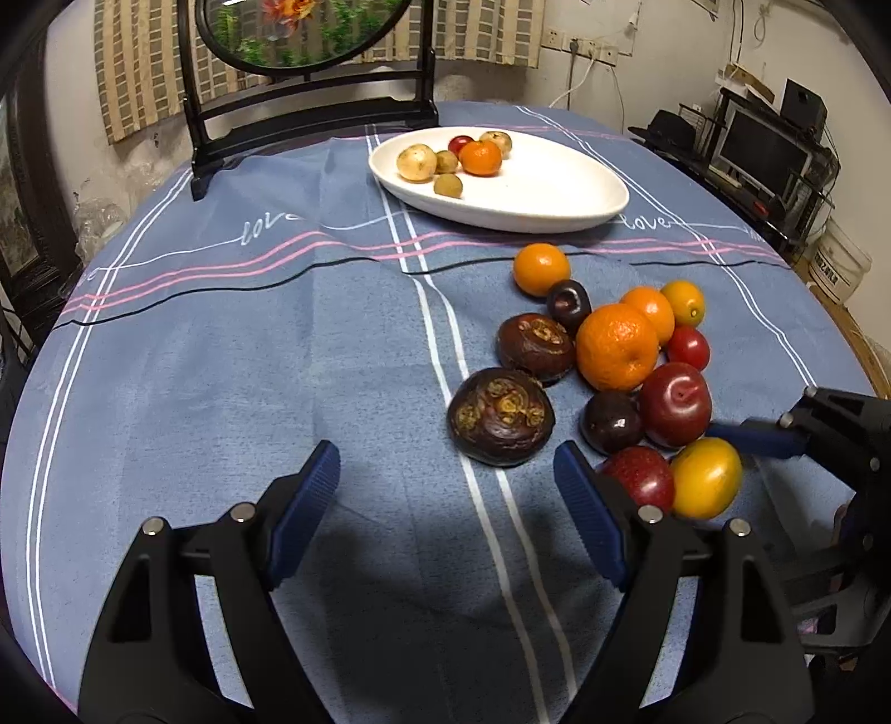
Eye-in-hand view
Is the dark brown fruit at pixel [499, 416] more than 2.8 inches in width? Reply YES or NO. -> NO
How far is the black stand at pixel [419, 111] from where the picture was taken? Answer in a sentence. -> Measured from the camera, the black stand at pixel [419, 111] is 16.3 inches away.
depth from camera for the big orange at pixel [617, 343]
Answer in a sentence. -> From where the picture was taken, the big orange at pixel [617, 343] is about 5.7 inches away.
